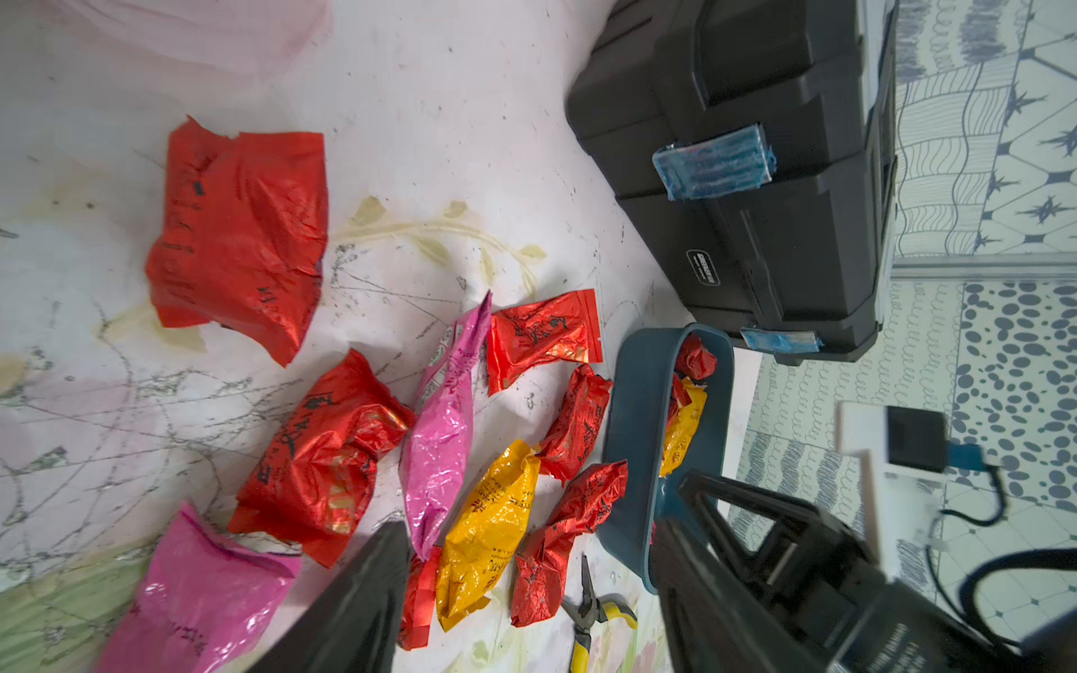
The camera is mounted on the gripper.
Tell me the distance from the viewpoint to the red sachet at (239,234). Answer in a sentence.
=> Looking through the camera, the red sachet at (239,234) is about 14.6cm away.
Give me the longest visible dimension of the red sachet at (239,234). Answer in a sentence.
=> Lengthwise, the red sachet at (239,234) comes in at around 7.8cm.
